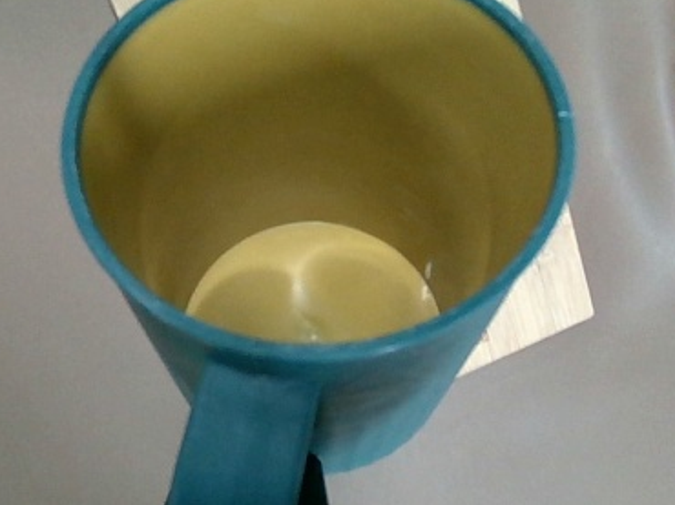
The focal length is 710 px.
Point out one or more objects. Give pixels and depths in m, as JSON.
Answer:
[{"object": "cup", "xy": [311, 179], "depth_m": 0.188}]

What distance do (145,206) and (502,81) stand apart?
0.076m

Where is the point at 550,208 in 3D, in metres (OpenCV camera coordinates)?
(0.035, -0.007, 0.118)

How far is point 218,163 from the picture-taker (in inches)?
6.55

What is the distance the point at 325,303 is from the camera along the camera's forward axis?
202 mm

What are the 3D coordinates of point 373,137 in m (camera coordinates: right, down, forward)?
(0.008, -0.027, 0.170)

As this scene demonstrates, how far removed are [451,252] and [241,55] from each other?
0.073m

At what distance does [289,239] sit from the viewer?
206mm

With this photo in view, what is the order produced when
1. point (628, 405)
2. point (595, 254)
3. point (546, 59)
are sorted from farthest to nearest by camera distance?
point (628, 405), point (595, 254), point (546, 59)

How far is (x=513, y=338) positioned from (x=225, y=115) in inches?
16.76

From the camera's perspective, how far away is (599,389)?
586mm

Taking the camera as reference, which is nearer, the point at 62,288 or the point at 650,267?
the point at 62,288

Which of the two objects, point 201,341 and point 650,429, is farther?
point 650,429

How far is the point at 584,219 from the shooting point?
1.735 ft

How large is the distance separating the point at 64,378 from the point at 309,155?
1.192 feet

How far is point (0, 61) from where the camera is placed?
0.409 m

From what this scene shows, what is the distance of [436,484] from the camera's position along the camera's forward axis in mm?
574

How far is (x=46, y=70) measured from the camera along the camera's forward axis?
0.417 m
